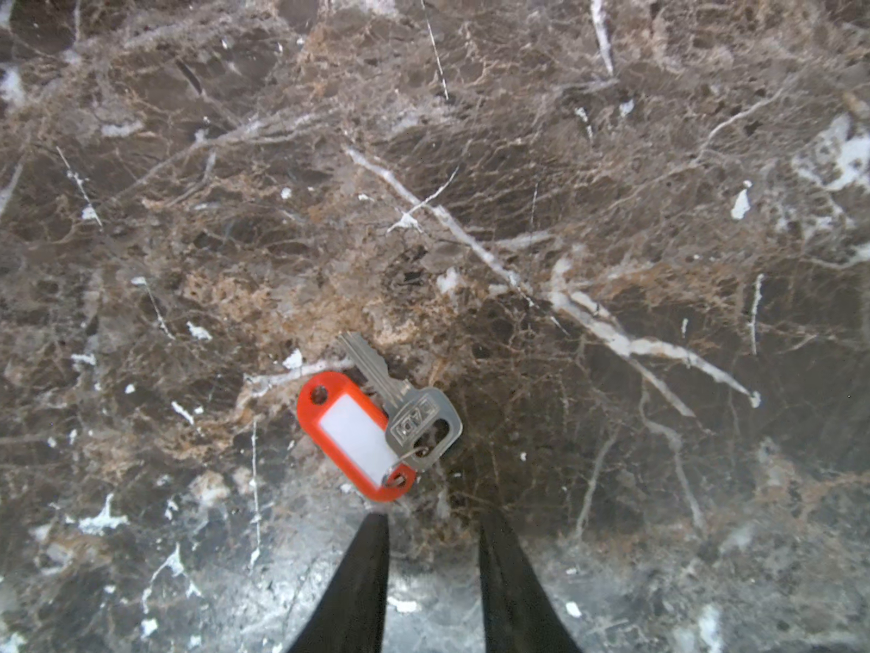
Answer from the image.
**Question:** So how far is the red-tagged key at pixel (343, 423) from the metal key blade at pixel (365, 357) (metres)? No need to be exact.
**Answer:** Approx. 0.02 m.

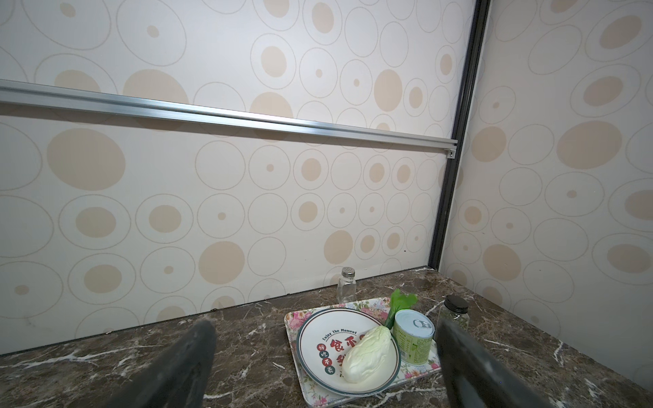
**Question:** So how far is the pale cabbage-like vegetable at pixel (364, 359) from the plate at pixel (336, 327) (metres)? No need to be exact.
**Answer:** Approx. 0.12 m.

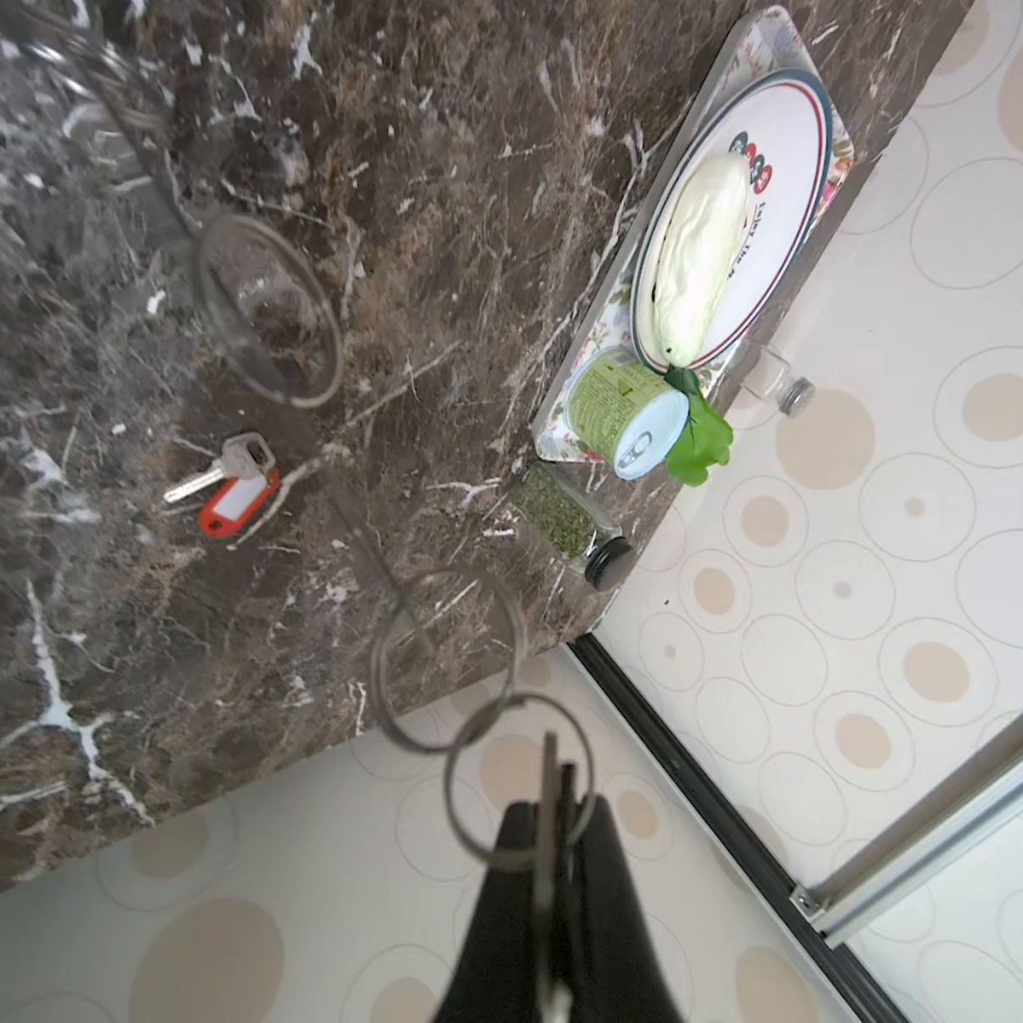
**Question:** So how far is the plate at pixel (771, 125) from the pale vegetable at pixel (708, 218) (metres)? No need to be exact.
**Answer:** Approx. 0.09 m.

